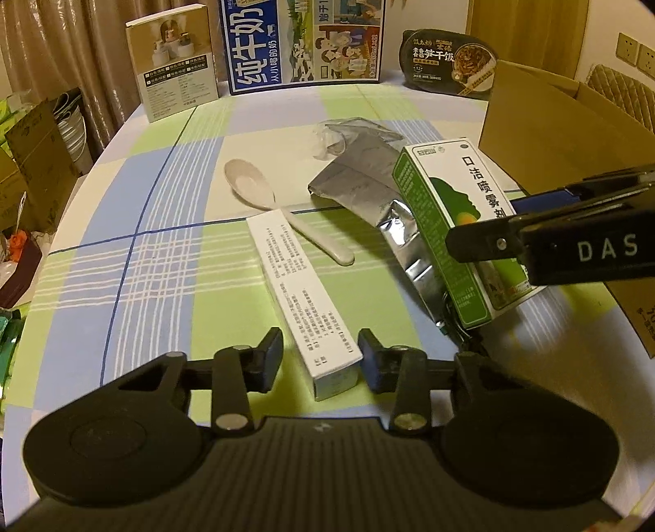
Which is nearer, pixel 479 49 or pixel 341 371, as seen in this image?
pixel 341 371

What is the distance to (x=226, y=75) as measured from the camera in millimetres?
486

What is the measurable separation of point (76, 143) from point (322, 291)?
4.616ft

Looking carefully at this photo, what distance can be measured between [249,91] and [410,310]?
468mm

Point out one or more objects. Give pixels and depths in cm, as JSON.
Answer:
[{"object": "white plastic spoon", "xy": [254, 184], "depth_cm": 27.8}, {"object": "long white cardboard box", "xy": [301, 297], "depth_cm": 15.2}]

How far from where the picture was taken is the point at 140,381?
7.5cm

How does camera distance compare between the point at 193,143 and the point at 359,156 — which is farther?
the point at 193,143

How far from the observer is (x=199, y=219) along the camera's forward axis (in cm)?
26.1

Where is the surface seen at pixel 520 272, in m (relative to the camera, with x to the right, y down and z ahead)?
(0.110, 0.007, 0.144)

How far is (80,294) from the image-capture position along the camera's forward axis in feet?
0.67

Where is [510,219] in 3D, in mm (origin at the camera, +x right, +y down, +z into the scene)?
(75, -16, 105)

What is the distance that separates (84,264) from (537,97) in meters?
0.48

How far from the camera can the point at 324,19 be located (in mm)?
393

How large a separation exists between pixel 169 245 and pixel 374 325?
18.1 cm

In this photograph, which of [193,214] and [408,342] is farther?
[193,214]

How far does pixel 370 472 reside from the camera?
46 mm

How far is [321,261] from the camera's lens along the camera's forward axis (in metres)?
0.23

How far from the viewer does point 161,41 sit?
13.12 inches
